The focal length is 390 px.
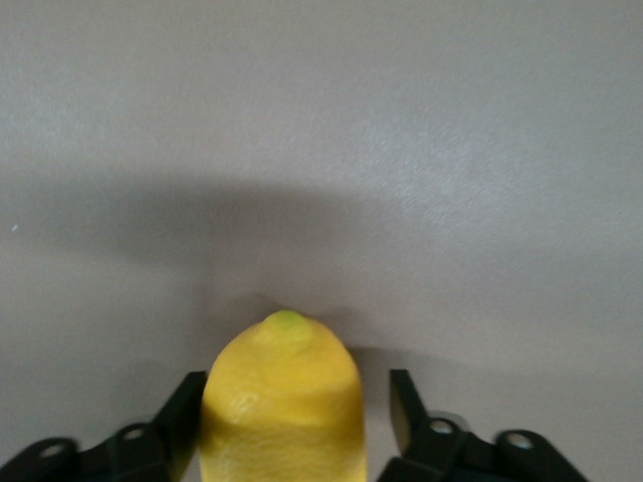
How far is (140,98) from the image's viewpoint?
15.5cm

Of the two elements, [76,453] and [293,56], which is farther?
[293,56]

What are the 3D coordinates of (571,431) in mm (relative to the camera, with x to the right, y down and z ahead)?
(113, 86, 176)

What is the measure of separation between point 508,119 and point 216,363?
0.15m

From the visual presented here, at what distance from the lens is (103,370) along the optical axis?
0.17 metres

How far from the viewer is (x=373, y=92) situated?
0.16 meters

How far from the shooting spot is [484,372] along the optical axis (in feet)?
0.56

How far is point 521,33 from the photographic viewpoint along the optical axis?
153 mm

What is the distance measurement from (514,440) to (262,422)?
7.3cm

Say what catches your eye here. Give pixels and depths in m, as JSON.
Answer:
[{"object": "lemon", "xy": [281, 403], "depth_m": 0.124}]

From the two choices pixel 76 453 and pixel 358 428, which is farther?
pixel 358 428

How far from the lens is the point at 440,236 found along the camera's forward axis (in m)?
0.16

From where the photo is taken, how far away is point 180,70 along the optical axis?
6.07 inches

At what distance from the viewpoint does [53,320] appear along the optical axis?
6.60 inches

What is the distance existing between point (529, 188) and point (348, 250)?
0.263 feet

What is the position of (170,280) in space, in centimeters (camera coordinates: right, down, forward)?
(-6.6, 1.6, 16.6)

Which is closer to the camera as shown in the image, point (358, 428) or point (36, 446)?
point (36, 446)

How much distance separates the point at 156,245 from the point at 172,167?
0.03m
